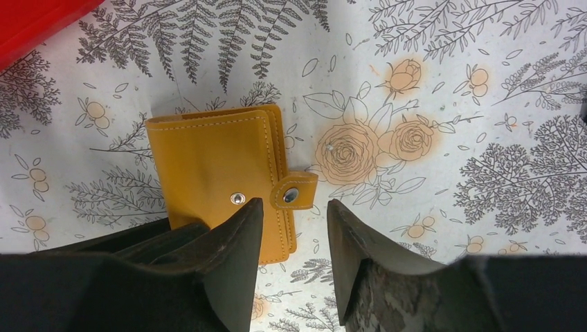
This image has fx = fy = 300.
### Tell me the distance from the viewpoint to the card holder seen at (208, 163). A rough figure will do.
17 cm

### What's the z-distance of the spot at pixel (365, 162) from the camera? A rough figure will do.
19 cm

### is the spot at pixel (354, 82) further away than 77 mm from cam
yep

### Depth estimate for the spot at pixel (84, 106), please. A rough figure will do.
17 cm

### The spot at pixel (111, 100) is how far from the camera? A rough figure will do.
17 cm

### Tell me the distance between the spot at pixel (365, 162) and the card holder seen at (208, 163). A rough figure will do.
10 cm

